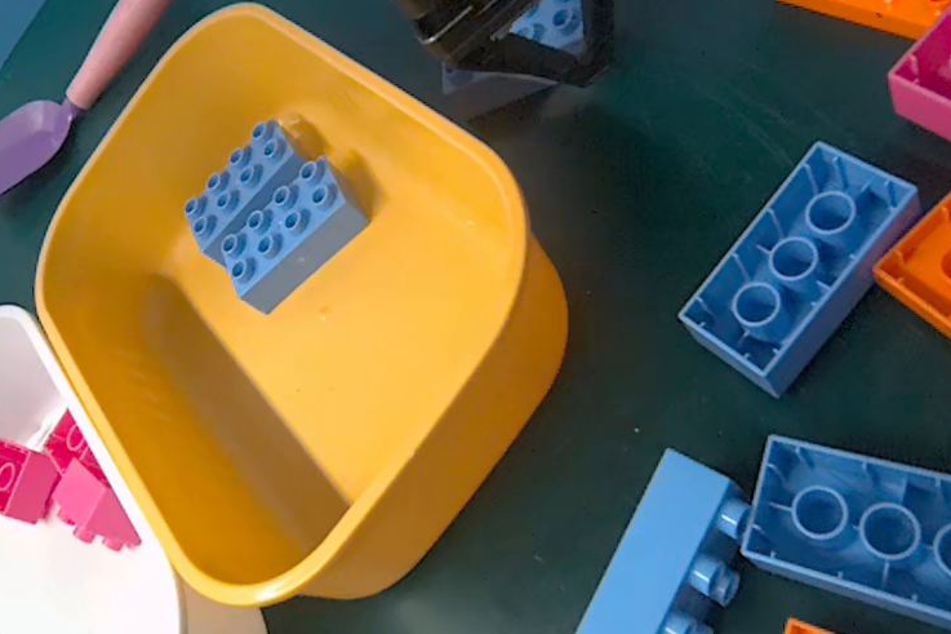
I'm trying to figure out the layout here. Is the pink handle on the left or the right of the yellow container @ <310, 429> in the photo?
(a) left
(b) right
a
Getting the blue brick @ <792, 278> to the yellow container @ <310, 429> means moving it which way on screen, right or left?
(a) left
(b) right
a
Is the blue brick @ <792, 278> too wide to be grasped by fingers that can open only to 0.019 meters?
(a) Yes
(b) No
a
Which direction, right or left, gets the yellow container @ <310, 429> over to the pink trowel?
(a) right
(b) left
b
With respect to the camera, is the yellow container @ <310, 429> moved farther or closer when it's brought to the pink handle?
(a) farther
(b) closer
a
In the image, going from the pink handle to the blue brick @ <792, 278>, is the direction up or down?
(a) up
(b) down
b
